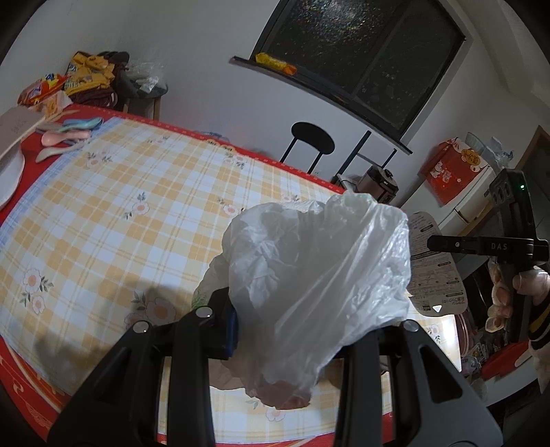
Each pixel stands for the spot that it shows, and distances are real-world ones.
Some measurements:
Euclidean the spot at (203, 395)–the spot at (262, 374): 3.0 cm
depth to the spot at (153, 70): 68.2 cm
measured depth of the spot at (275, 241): 9.1 cm
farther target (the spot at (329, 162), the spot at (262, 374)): The spot at (329, 162)
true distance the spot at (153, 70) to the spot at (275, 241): 108.9 cm
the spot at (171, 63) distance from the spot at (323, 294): 131.8 cm
